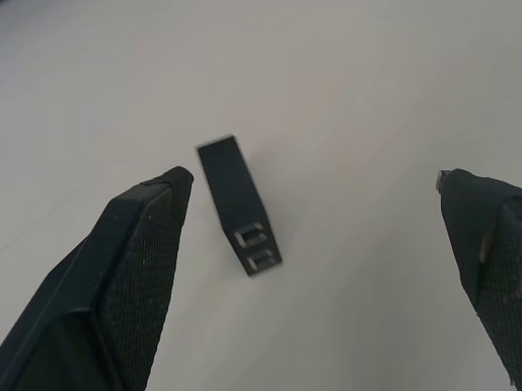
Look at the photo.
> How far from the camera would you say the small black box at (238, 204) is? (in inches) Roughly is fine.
6in
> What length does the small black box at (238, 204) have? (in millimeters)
60mm
